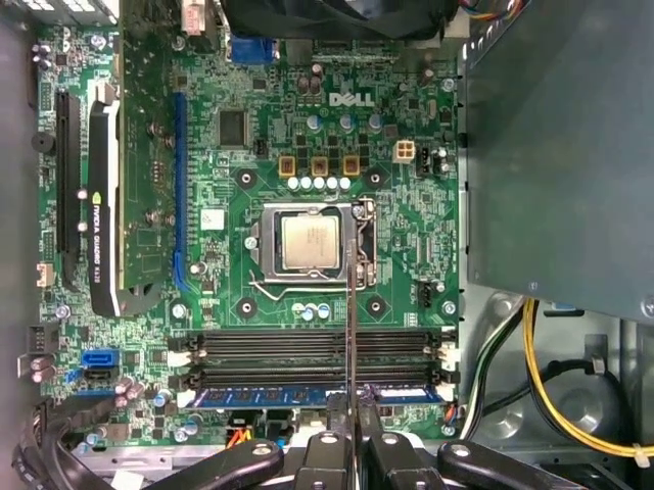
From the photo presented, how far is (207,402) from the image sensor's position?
207mm

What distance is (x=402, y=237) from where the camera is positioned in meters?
0.238

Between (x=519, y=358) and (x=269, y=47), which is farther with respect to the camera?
(x=519, y=358)

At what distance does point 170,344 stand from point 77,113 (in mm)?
140

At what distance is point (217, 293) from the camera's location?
0.234 meters

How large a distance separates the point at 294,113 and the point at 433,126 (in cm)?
8.2

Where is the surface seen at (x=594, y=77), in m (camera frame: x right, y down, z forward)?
(0.090, -0.058, 0.135)

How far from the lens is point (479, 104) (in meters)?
0.229

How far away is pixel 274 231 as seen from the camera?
23.1cm

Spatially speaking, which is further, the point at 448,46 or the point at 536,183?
the point at 448,46

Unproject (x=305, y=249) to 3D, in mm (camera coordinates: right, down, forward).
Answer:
(-12, -1, 231)

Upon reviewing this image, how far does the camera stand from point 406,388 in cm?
22.8

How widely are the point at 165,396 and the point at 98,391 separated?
3.7 centimetres

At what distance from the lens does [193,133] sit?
23.4 centimetres

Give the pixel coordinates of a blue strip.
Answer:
(308, 394)

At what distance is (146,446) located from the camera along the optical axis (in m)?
0.234

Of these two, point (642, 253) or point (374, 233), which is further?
point (374, 233)

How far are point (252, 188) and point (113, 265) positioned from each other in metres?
0.094
